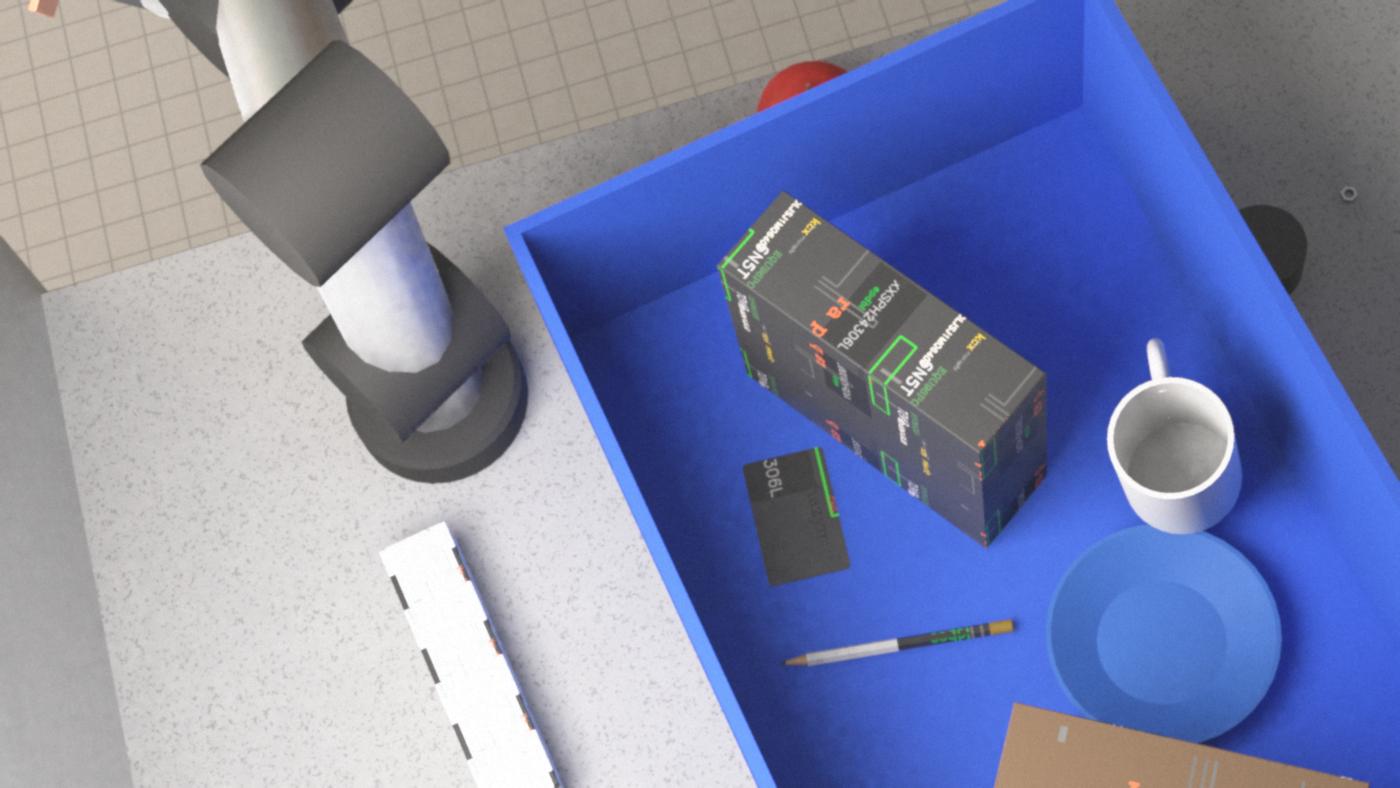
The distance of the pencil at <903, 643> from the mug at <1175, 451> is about 0.21 m.
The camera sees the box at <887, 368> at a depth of 1.58 m.
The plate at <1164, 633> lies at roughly 1.67 m from the camera.
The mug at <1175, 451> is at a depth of 1.68 m.
